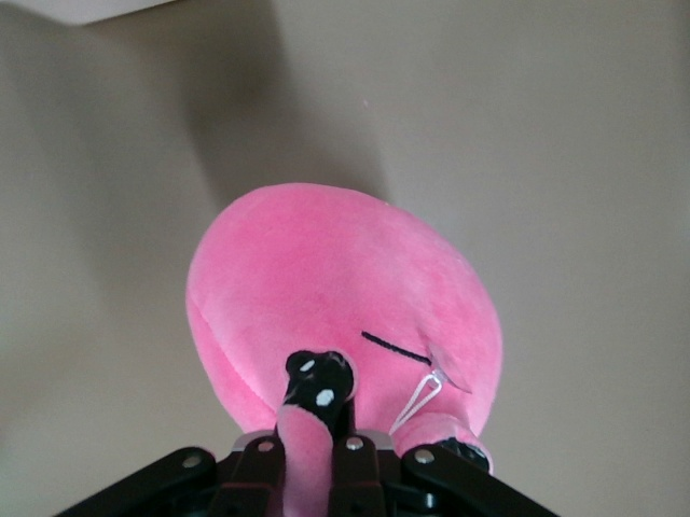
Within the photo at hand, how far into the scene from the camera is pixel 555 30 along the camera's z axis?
41.9 centimetres

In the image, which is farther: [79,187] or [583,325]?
[583,325]

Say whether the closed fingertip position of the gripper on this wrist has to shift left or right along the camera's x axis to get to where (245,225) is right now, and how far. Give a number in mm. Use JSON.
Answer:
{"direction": "left", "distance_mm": 34}

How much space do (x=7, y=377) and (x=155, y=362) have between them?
0.593ft

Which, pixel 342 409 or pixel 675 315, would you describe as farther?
pixel 675 315

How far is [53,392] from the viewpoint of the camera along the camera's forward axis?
1.643 feet

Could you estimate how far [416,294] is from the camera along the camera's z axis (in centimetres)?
17.1

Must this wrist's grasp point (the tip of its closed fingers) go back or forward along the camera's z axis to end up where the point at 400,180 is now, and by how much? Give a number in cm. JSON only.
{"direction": "forward", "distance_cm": 28.7}

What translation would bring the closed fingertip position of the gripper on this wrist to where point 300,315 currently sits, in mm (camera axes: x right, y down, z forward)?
(-8, -38, 1)

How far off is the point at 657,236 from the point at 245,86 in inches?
18.99

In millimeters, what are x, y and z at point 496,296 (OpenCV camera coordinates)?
(172, 42, 482)

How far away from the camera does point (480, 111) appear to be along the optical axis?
0.44 m

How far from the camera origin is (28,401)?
50.3cm

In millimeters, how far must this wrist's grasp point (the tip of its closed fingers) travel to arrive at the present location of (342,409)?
27

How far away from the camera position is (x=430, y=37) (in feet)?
1.38

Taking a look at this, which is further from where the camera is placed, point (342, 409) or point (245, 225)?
point (245, 225)

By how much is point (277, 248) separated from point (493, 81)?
35.9 cm

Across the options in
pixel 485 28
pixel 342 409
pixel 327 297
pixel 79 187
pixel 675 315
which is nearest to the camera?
pixel 342 409

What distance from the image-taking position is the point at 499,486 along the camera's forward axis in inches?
3.84

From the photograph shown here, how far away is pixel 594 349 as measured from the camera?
1.639 feet

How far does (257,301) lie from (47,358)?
46.4 centimetres

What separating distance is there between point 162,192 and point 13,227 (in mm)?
172

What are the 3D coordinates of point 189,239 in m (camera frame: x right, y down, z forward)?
(-0.176, -0.023, 0.461)

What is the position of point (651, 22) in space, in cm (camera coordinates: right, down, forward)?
(30.7, -24.1, 41.8)

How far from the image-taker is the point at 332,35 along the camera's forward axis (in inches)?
16.42

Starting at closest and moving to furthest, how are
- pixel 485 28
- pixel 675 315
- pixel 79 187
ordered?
pixel 485 28 < pixel 79 187 < pixel 675 315

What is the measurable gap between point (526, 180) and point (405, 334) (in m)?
0.36
